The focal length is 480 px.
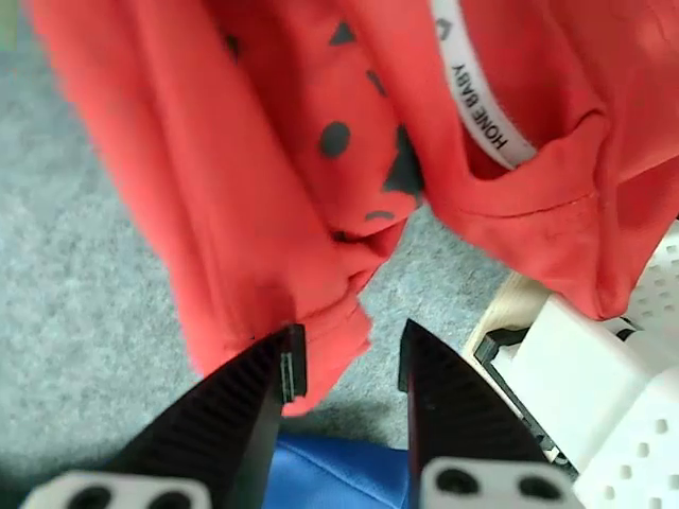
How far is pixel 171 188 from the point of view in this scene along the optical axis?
0.122m

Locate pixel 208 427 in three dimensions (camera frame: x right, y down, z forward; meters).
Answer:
(-0.022, 0.033, 0.089)

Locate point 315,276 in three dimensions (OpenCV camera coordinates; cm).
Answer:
(-0.4, 0.7, 13.6)

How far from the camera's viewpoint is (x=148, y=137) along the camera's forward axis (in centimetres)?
11.7

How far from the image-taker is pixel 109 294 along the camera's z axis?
0.160 m

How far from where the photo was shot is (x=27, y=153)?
135 millimetres

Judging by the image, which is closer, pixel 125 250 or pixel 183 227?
pixel 183 227

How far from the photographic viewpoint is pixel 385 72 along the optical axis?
123 millimetres

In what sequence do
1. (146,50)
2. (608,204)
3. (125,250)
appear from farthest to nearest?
(125,250) → (608,204) → (146,50)

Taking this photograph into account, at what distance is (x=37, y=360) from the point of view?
16.5 centimetres

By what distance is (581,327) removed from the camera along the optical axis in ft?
0.546

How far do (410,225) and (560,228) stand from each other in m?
0.053

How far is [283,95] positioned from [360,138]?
0.079ft

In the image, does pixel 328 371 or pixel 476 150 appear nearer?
pixel 476 150

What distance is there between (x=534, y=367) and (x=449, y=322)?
35mm

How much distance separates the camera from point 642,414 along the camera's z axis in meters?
0.143

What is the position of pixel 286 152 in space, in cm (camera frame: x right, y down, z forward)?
(-1.2, -2.8, 13.7)

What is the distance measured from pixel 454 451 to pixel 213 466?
0.132 ft

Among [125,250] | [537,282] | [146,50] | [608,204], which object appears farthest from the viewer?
[537,282]

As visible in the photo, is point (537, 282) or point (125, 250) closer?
point (125, 250)

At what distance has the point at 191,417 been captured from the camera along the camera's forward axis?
9.2 centimetres

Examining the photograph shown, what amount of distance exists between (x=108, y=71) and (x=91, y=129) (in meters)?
0.016
